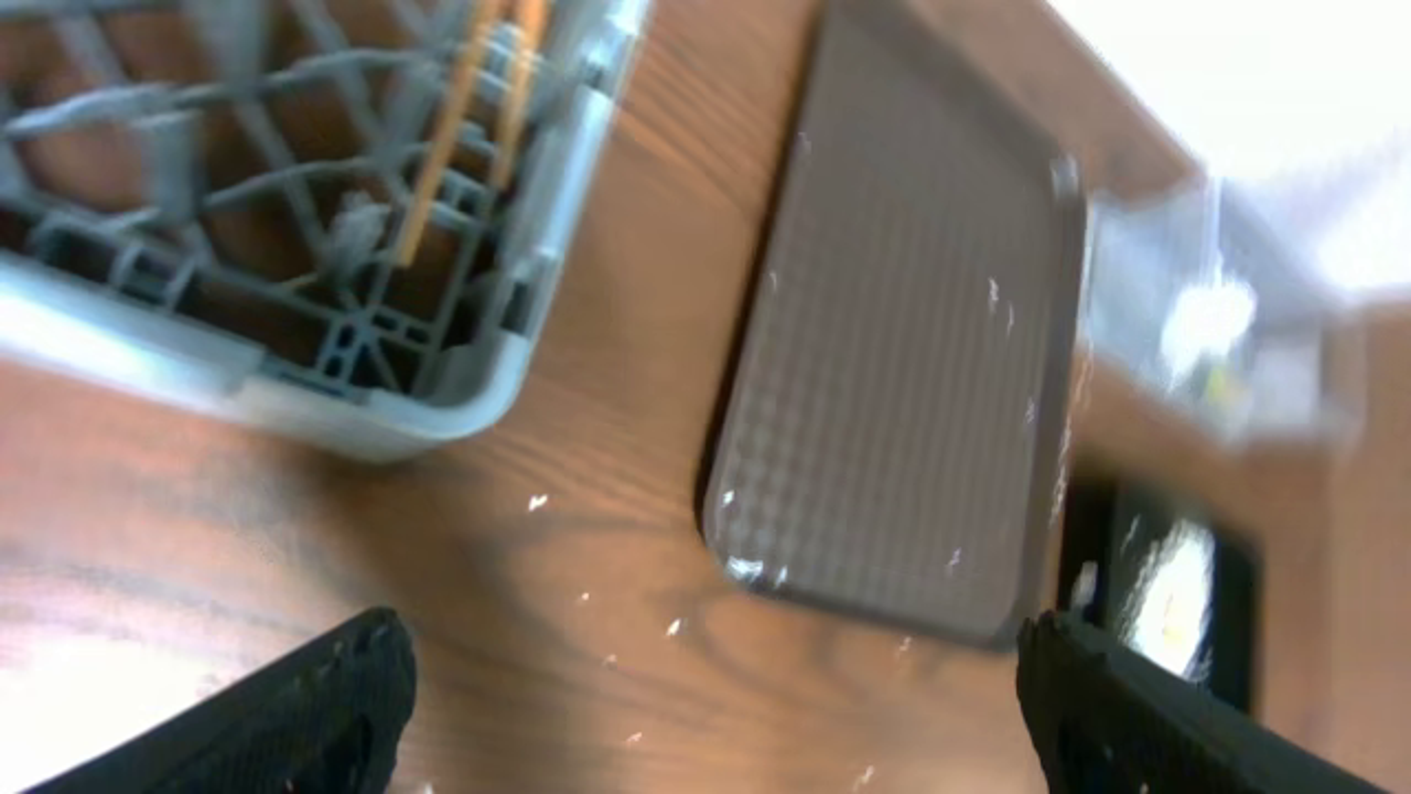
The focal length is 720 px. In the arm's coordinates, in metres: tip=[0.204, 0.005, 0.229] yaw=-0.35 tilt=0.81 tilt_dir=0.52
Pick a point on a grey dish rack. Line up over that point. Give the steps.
Grey dish rack: at (325, 345)
Going straight down, the gripper lands at: (373, 541)
Error right in the picture ≈ -0.026 m
Error up in the picture ≈ 0.076 m
Picture right, in the arm's axes = (cos(yaw), sin(yaw)) = (cos(-0.35), sin(-0.35)) = (0.939, -0.343)
Picture up, in the arm's axes = (-sin(yaw), cos(yaw)) = (0.343, 0.939)
Move = error right × picture right + error up × picture up = -0.026 × (0.939, -0.343) + 0.076 × (0.343, 0.939) = (0.002, 0.080) m
Goal = tip + move = (0.204, 0.005) + (0.002, 0.080) = (0.206, 0.085) m
Length of the move = √(0.002² + 0.080²) = 0.080 m
Lined up before the move (within 0.02 m)? 0.080 ≥ 0.02, so no
